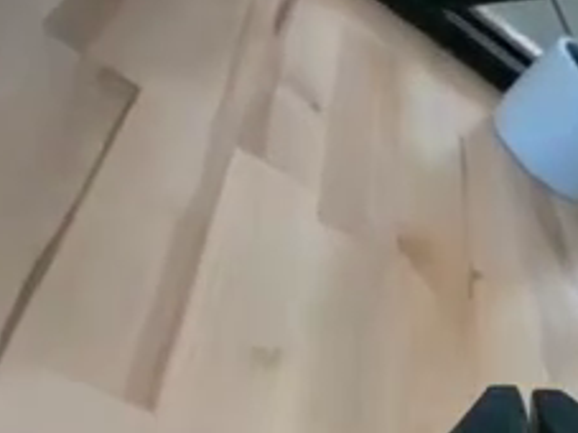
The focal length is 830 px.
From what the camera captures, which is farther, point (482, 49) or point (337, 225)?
point (482, 49)

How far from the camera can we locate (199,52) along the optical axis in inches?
16.06

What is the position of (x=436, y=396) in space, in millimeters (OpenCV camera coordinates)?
(59, 72, 323)

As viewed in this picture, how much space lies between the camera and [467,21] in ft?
2.053

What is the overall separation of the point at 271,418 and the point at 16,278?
8.6 centimetres

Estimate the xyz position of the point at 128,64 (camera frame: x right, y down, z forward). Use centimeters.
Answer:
(-6.3, -6.2, 36.6)

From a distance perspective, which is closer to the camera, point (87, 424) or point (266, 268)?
point (87, 424)

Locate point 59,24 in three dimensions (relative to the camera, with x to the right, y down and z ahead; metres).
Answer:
(-0.088, -0.076, 0.359)

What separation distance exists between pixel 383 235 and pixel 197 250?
0.110 m

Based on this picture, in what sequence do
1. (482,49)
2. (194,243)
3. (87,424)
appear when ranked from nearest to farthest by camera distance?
(87,424) → (194,243) → (482,49)

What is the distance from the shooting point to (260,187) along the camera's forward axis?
1.173 ft

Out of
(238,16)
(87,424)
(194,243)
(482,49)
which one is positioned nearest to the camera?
(87,424)

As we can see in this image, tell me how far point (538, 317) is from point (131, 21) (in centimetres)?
24.1

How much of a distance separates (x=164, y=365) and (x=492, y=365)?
0.540ft

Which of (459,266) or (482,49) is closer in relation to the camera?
(459,266)

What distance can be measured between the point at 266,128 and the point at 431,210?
0.099 metres

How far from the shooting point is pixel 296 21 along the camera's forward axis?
49.6 cm

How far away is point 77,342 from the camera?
25.0cm

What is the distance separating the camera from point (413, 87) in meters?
0.532

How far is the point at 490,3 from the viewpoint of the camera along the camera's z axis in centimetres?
60.9

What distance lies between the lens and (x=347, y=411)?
11.39 inches

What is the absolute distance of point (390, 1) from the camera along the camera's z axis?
0.605 meters
